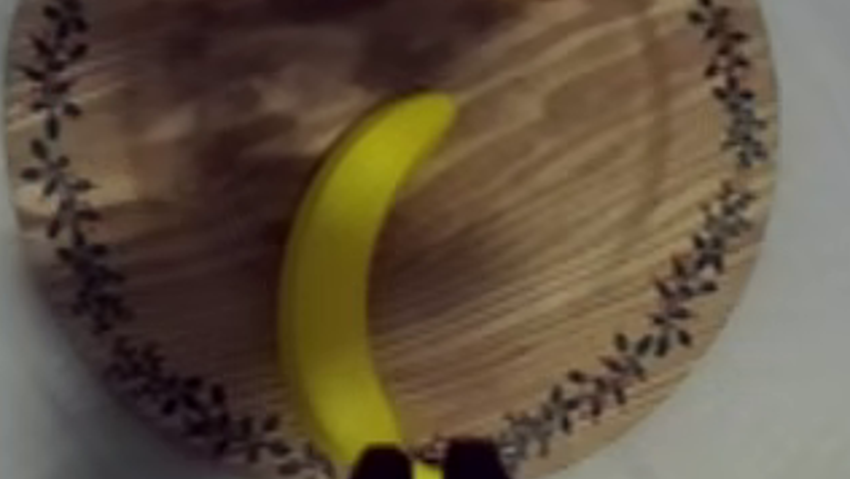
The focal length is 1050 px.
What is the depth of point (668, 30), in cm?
40.7
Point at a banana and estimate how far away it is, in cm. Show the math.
Location: (372, 162)
Opposite edges: (328, 450), (381, 110)
Size in pixels = sqrt((381 - 328)**2 + (450 - 110)**2) = 344 px
True size ~ 12.0 cm
Depth = focal length * true size / size in pixels = 1050 * 12.0 / 344 = 36.6 cm
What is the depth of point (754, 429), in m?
0.421
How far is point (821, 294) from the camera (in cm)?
42.8
